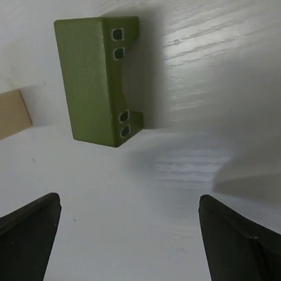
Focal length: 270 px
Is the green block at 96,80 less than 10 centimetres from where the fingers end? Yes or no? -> yes
